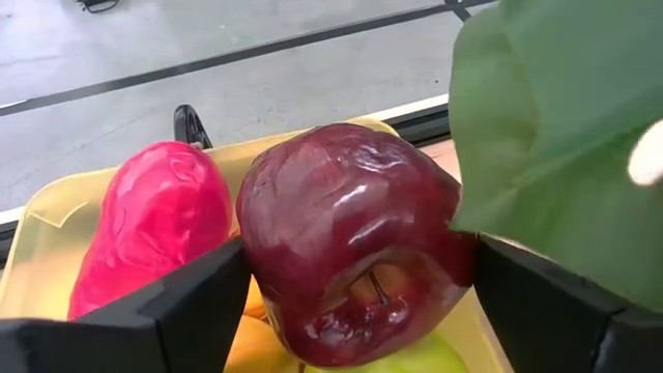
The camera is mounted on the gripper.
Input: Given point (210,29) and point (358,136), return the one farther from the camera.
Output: point (210,29)
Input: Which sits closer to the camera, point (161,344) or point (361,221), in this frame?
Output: point (161,344)
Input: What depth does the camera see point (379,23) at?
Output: 1835mm
